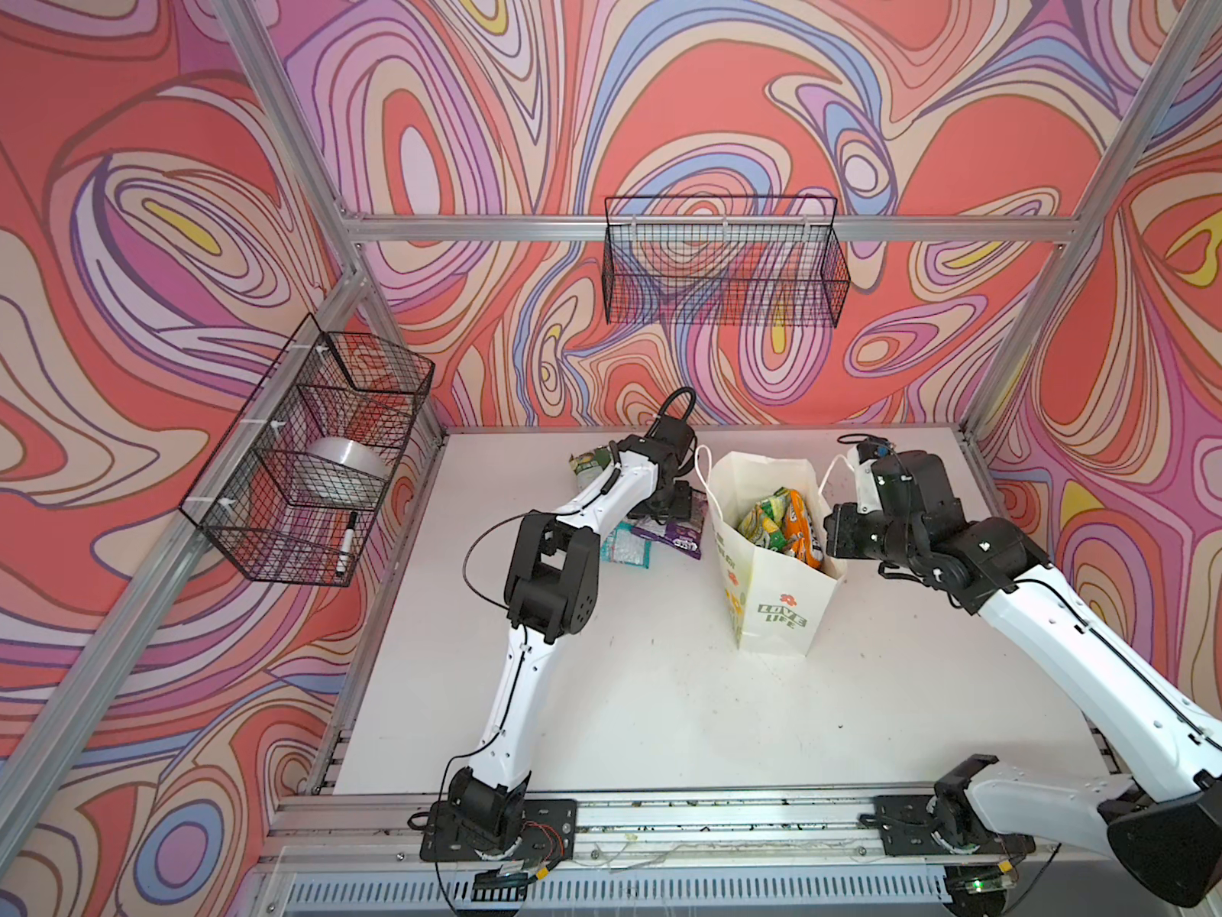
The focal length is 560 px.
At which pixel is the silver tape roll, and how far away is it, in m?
(350, 458), 0.748 m
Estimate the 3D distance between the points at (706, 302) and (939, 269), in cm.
42.5
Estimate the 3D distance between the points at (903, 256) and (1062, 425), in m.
0.413
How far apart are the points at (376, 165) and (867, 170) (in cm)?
76.5
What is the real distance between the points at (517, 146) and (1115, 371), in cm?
98.4
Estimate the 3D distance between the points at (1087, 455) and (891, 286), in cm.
44.0
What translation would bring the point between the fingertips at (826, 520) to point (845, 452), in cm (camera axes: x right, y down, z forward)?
0.9, -9.0, -5.9
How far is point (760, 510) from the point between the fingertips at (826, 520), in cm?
12.7
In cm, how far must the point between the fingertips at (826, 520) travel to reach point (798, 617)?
15.0
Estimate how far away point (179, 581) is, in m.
0.590
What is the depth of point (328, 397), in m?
0.766
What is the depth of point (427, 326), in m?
1.074
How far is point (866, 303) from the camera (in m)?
1.048
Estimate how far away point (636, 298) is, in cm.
105.2
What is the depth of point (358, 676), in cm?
92.9
